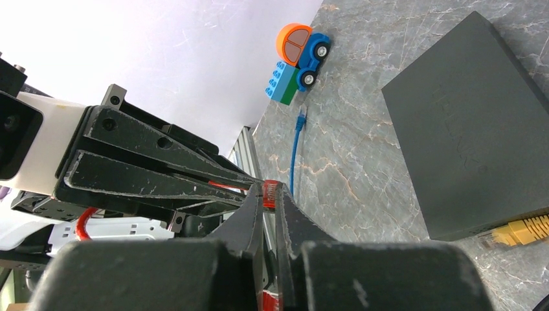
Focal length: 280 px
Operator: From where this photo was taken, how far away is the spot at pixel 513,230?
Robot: 0.18 metres
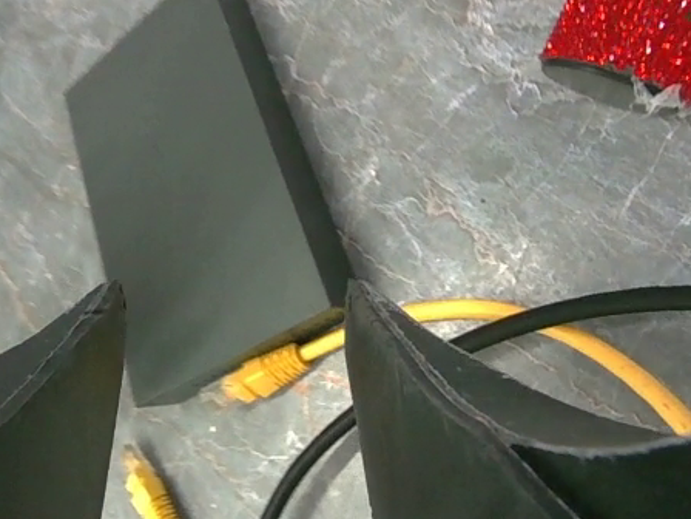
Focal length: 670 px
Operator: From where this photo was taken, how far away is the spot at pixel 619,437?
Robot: 0.07 metres
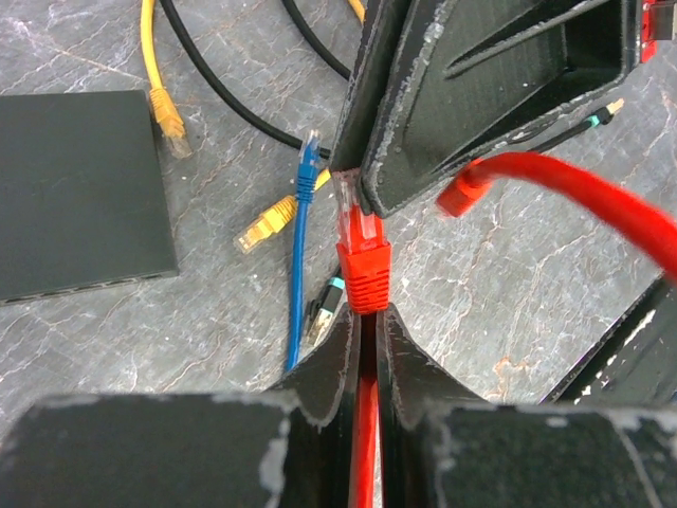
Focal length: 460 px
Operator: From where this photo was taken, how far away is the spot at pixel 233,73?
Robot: 0.29 metres
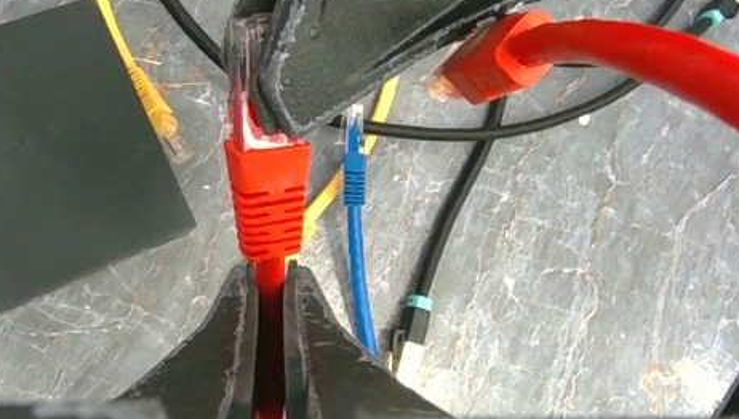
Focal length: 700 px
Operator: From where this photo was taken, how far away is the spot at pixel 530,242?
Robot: 0.35 metres
